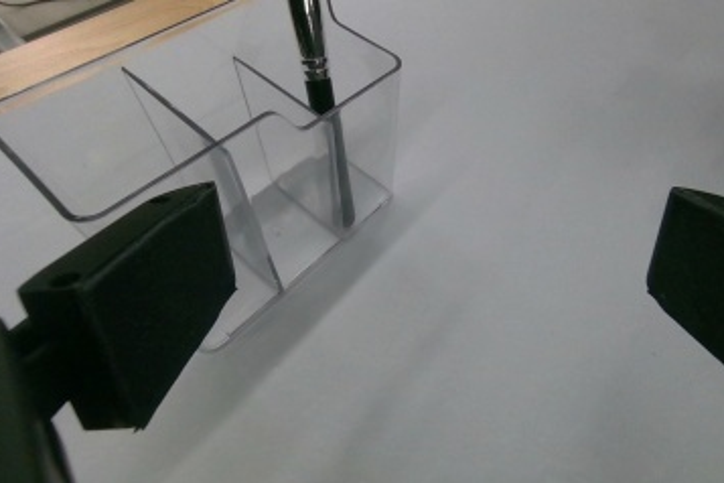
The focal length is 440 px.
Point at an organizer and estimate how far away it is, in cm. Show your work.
Pixel: (226, 112)
Opposite edges: (143, 43), (331, 248)
Size in pixels = sqrt((331 - 143)^2 + (248 - 43)^2) = 278 px
True size: about 11.6 cm
Distance from the camera = focal length * true size / size in pixels = 440 * 11.6 / 278 = 18.4 cm
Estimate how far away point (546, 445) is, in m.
0.183
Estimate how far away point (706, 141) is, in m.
0.295
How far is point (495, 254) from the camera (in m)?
0.234
